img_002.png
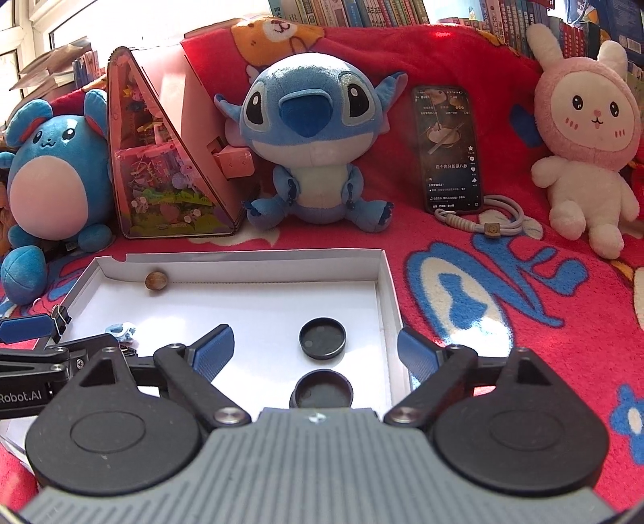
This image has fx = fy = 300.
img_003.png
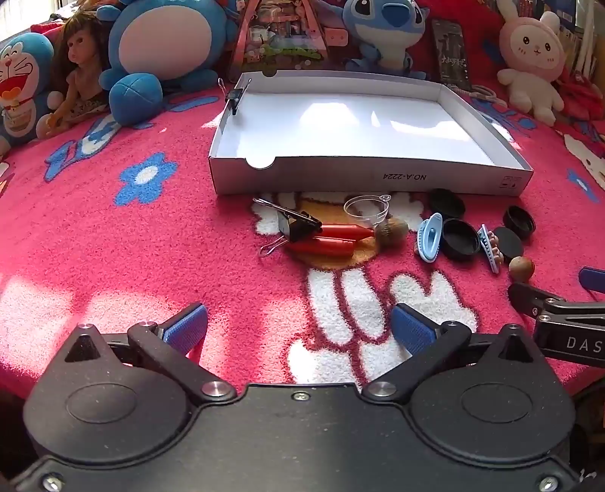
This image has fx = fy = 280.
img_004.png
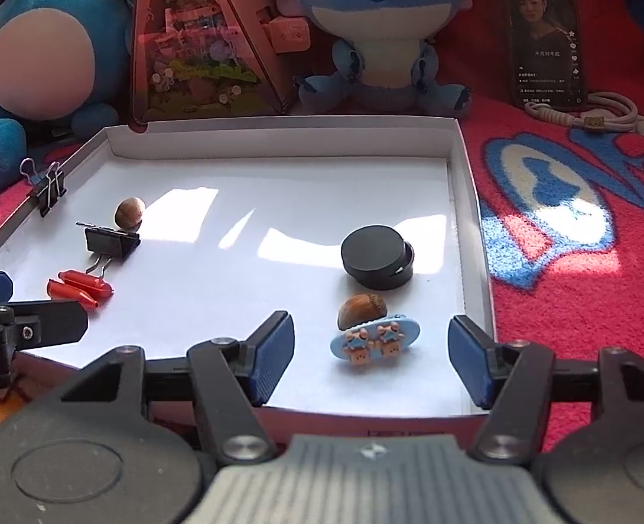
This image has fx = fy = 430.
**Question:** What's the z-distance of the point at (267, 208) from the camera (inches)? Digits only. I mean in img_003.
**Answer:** 8.0

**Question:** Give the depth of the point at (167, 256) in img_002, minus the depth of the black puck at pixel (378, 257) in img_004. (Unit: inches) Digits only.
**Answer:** 1.6

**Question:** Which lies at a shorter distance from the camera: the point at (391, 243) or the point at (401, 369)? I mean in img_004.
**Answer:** point at (401, 369)

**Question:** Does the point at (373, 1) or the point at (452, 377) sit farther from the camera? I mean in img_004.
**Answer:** point at (373, 1)

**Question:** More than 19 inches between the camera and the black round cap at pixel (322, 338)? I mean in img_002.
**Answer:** No

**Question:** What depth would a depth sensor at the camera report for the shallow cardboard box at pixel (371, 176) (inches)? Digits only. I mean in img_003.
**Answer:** 8.1

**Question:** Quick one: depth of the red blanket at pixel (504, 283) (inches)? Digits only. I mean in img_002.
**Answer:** 9.4

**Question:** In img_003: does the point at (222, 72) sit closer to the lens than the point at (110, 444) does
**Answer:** No

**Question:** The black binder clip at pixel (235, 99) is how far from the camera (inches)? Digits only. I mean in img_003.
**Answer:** 10.5

